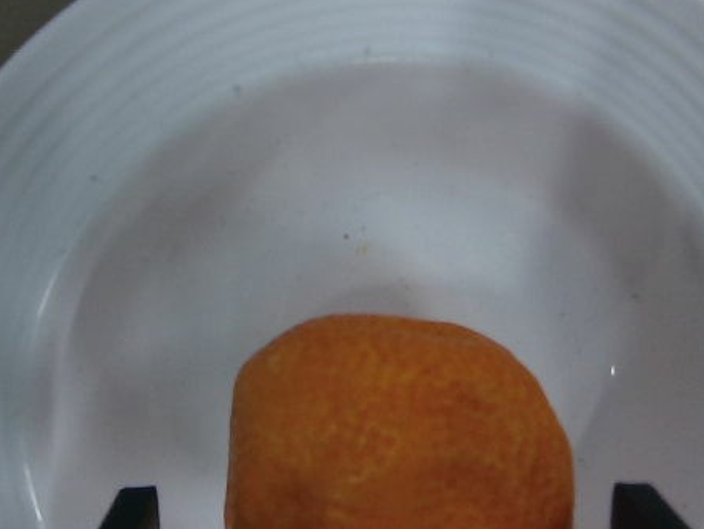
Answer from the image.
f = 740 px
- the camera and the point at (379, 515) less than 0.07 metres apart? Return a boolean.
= false
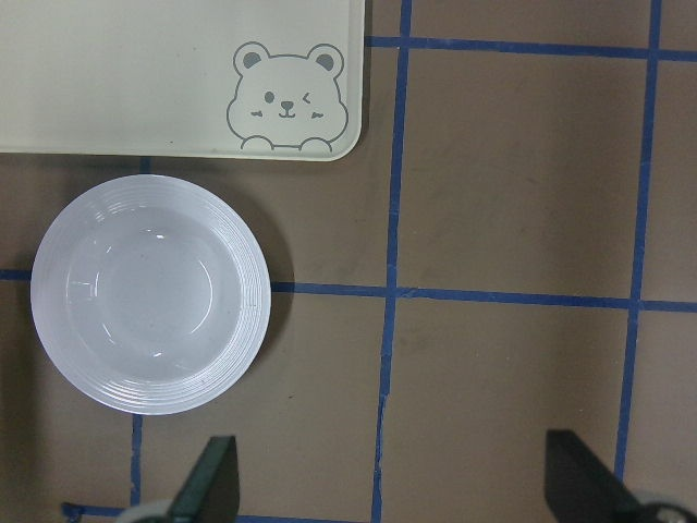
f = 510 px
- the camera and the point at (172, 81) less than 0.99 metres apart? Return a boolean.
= true
